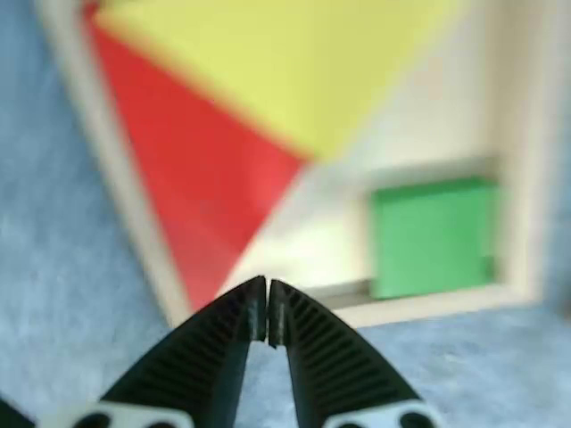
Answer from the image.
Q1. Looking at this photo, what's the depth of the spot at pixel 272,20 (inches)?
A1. Estimated at 3.7 inches.

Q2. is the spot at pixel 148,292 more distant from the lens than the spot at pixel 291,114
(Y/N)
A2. Y

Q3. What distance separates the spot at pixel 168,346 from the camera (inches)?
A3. I'd say 3.6 inches.

